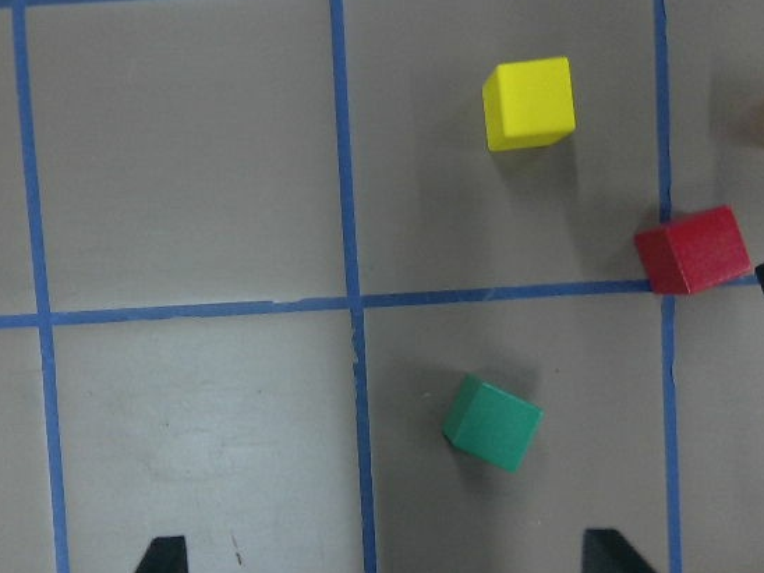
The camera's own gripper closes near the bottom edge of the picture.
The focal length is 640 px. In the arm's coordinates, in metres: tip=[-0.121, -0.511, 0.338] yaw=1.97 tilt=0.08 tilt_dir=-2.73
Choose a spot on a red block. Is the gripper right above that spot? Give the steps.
Red block: at (696, 253)
Going straight down, the gripper lands at: (347, 377)
Error right in the image ≈ 0.242 m
Error up in the image ≈ 0.089 m
Image right, in the arm's axes = (cos(yaw), sin(yaw)) = (cos(1.97), sin(1.97)) = (-0.389, 0.921)
Image up, in the arm's axes = (-sin(yaw), cos(yaw)) = (-0.921, -0.389)
Move = error right · image right + error up · image up = 0.242 · (-0.389, 0.921) + 0.089 · (-0.921, -0.389) = (-0.176, 0.188) m
Goal = tip + move = (-0.121, -0.511) + (-0.176, 0.188) = (-0.297, -0.323) m
Length of the move = √((-0.176)² + 0.188²) = 0.258 m
Lined up (within 0.02 m)? 0.258 ≥ 0.02, so no
